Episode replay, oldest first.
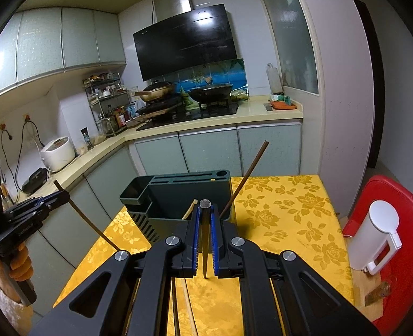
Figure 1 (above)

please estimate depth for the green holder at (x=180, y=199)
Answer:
307 millimetres.
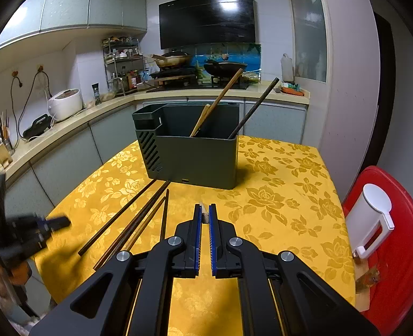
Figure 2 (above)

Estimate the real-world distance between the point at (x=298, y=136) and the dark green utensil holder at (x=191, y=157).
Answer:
863 millimetres.
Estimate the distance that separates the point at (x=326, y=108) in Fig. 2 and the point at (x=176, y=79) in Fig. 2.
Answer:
1007 millimetres.
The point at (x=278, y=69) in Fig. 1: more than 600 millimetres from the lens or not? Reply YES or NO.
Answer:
YES.
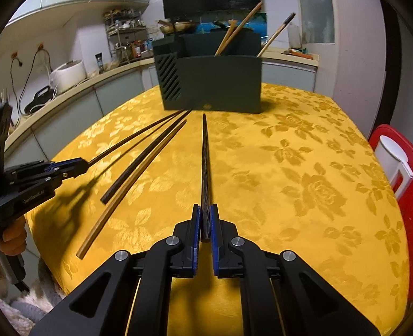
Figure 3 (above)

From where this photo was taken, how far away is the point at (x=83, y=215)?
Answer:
149 millimetres.
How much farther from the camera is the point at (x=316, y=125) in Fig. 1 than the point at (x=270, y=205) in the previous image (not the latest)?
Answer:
306 millimetres.
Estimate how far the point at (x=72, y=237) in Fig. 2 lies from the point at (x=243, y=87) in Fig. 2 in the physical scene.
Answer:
1171 millimetres.
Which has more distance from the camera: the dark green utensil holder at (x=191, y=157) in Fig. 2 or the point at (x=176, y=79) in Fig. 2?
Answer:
The point at (x=176, y=79) in Fig. 2.
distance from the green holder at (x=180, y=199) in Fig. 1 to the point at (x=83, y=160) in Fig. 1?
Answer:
911 millimetres.
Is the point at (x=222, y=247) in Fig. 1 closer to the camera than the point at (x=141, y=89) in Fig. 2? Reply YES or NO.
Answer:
YES.
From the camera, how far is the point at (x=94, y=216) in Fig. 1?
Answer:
785 millimetres.
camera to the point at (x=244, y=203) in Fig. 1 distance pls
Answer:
435 millimetres.
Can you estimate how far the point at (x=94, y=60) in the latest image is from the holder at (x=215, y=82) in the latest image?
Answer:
1288 millimetres.
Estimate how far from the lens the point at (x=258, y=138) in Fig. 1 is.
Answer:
905 millimetres.
